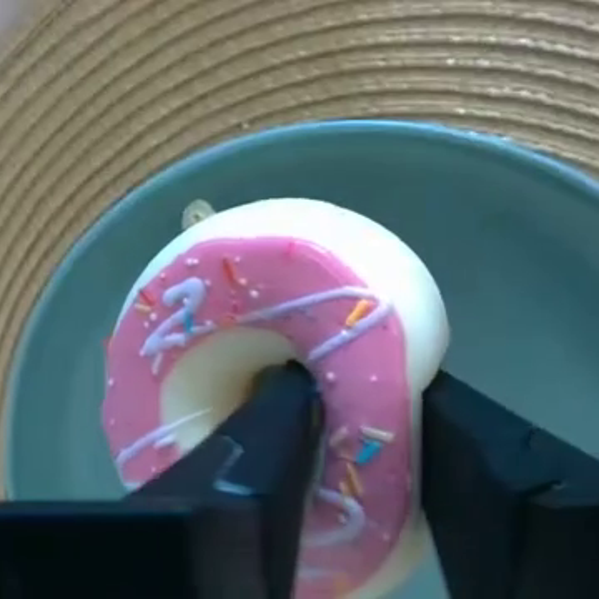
right of the claw: the pink-frosted donut seen at column 283, row 282? Return a boolean. -> False
in my own camera frame should I move up or down so I'm pointing straight at the pink-frosted donut seen at column 283, row 282
Answer in a sentence. -> Camera frame says up.
